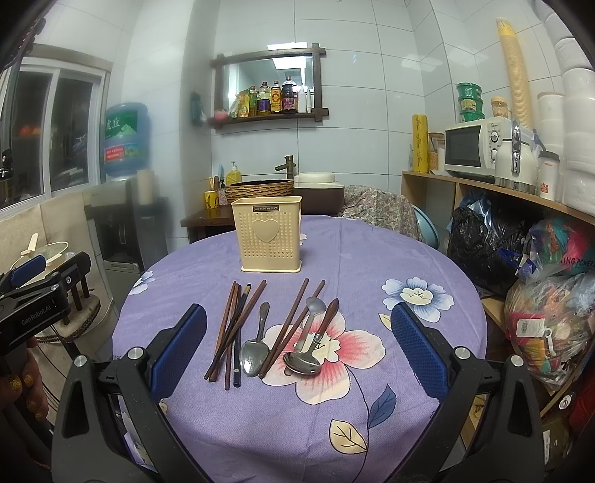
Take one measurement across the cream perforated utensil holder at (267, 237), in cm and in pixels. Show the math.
Actual size ≈ 13.3 cm
Edge pixels: (237, 234), (299, 234)
Apparent size = 299 − 237 = 62 px
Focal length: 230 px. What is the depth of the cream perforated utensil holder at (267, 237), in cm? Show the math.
Depth = focal length × actual size / apparent size = 230 × 13.3 / 62 = 49.3 cm
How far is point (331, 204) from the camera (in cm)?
100.4
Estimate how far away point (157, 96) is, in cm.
91.2
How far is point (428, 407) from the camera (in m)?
0.165
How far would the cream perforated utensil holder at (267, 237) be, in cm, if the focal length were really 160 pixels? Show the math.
Depth = focal length × actual size / apparent size = 160 × 13.3 / 62 = 34.3 cm
